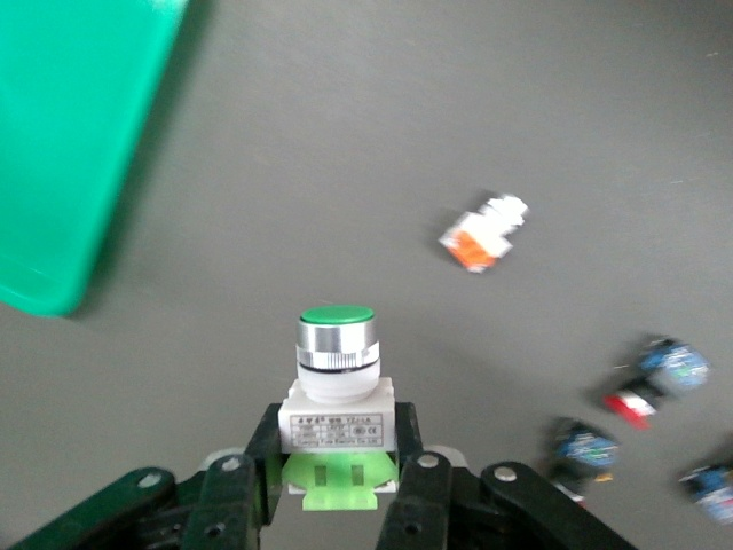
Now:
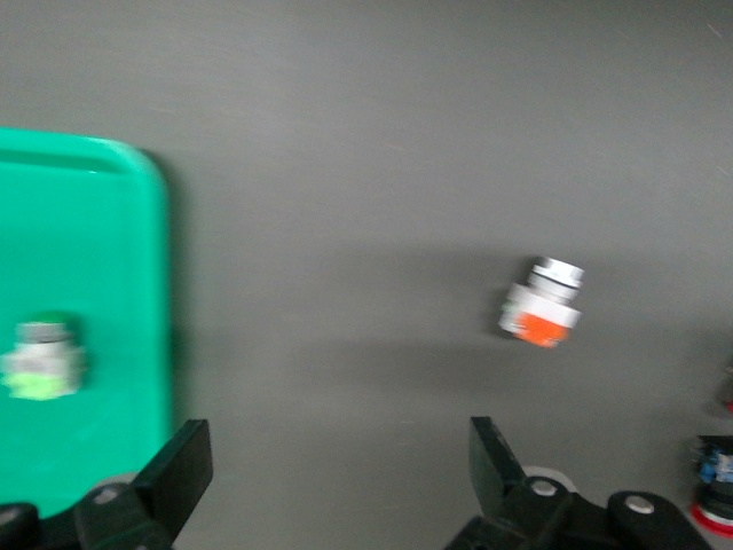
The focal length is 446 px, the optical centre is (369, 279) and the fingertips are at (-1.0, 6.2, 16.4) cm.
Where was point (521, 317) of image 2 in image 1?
[460, 234]
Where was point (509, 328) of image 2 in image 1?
[446, 243]
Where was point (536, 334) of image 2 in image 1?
[468, 254]
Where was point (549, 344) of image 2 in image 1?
[475, 270]
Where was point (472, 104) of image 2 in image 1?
[491, 36]
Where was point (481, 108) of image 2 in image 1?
[497, 43]
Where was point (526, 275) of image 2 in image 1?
[479, 205]
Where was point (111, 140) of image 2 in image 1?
out of view
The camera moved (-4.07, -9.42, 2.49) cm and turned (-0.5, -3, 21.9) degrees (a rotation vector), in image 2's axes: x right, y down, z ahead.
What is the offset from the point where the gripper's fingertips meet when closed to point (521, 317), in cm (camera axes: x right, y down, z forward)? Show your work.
Match in image 1: (460, 234)
Lens distortion: small
Corrected for the turn = (460, 234) rotated by (0.5, 3, -21.9) degrees = (460, 194)
Parallax in y = 194 - 317 = -123 px
Pixels from centre = 194 - 279 = -85 px
Depth = (focal length * move down - pixels from centre * move ahead) / parallax = (446 * (-9.42) - (-85) * 2.49) / (-123) = (-4201.32 - (-211.65)) / (-123) = -3989.67 / (-123) = 32.4 cm
Right of the camera = (x - centre x) * depth / focal length = (521 - 369) * 32.4 / 446 = 11.0 cm
Down from the camera = (y - centre y) * depth / focal length = (317 - 279) * 32.4 / 446 = 2.8 cm
From the fingertips = (right, down, depth) - fingertips = (11.0, 2.8, 32.4) - (-1.0, 6.2, 16.4) = (12.0, -3.4, 16.0) cm
If I closed now, would that point be between the fingertips? no
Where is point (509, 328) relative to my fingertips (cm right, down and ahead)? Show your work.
Match in image 1: (446, 243)
Lens distortion: small
Corrected for the turn = (446, 243) rotated by (0.5, 3, -21.9) degrees = (450, 208)
Parallax in y = 208 - 328 = -120 px
Pixels from centre = 208 - 279 = -71 px
Depth = (focal length * move down - pixels from centre * move ahead) / parallax = (446 * (-9.42) - (-71) * 2.49) / (-120) = (-4201.32 - (-176.79)) / (-120) = -4024.53 / (-120) = 33.5 cm
Right of the camera = (x - centre x) * depth / focal length = (509 - 369) * 33.5 / 446 = 10.5 cm
Down from the camera = (y - centre y) * depth / focal length = (328 - 279) * 33.5 / 446 = 3.7 cm
From the fingertips = (right, down, depth) - fingertips = (10.5, 3.7, 33.5) - (-1.0, 6.2, 16.4) = (11.5, -2.5, 17.1) cm
If I closed now, would that point be between the fingertips? no
